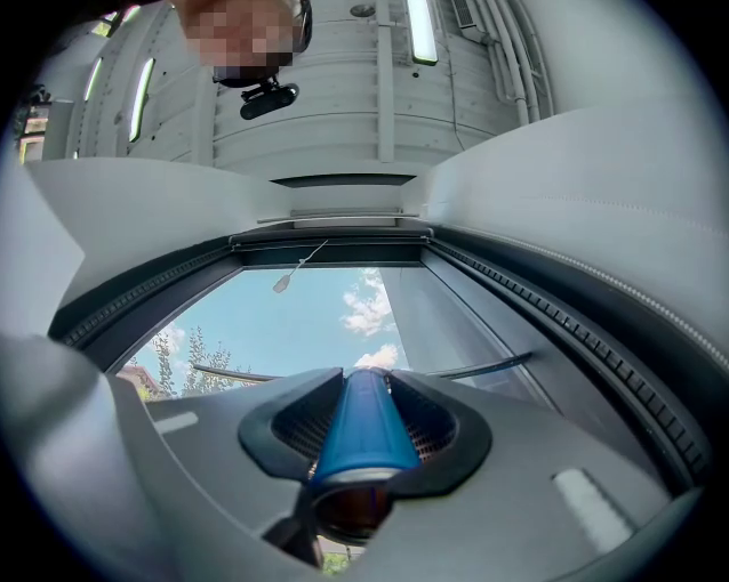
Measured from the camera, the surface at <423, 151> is one hundred nineteen centimetres away.
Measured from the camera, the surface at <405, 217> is seventy-two centimetres away.
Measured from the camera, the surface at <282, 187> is ninety-one centimetres away.
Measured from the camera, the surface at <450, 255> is thirty-seven centimetres away.
